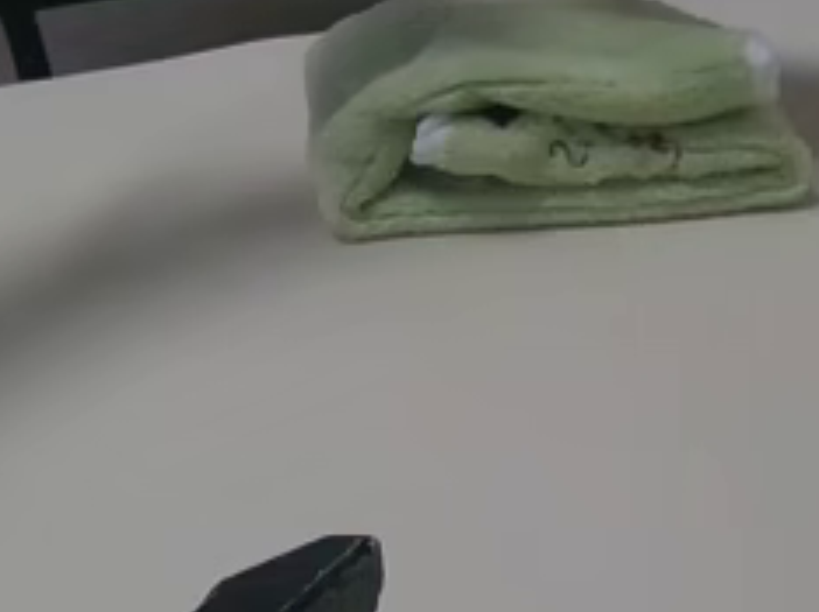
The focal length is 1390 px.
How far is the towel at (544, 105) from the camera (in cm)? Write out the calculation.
Real size ≈ 15.6 cm
Edges: (314, 120), (775, 91)
Apparent size = √((775 − 314)² + (120 − 91)²) = 462 px
Depth = focal length × real size ÷ apparent size = 1390 × 15.6 ÷ 462 = 46.9 cm
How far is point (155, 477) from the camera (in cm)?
35.1
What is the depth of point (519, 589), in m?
0.30
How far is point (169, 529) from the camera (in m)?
0.33
